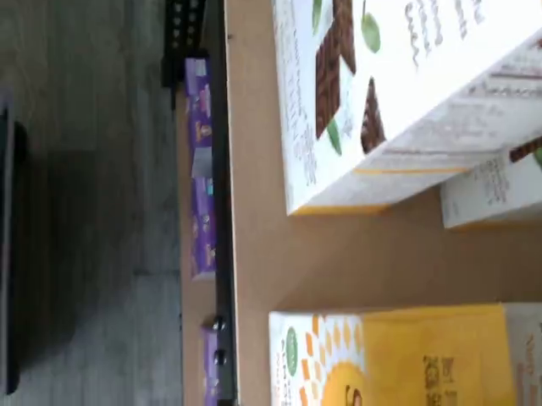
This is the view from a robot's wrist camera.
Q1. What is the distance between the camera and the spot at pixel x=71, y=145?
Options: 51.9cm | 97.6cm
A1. 97.6cm

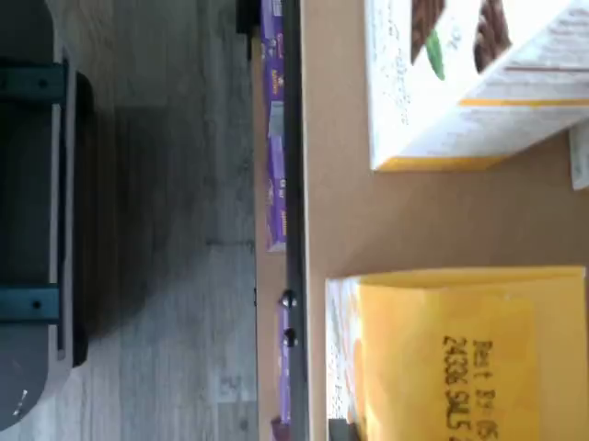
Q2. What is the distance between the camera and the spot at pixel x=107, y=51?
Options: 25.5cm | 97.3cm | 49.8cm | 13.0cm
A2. 97.3cm

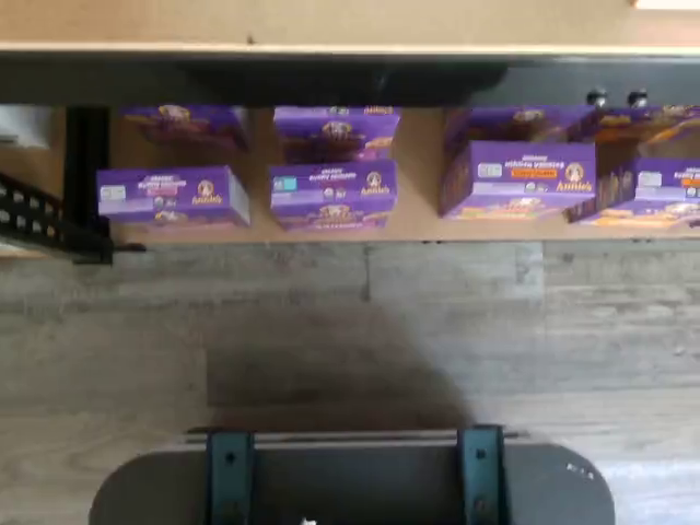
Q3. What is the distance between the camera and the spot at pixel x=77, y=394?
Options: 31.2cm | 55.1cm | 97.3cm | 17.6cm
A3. 97.3cm

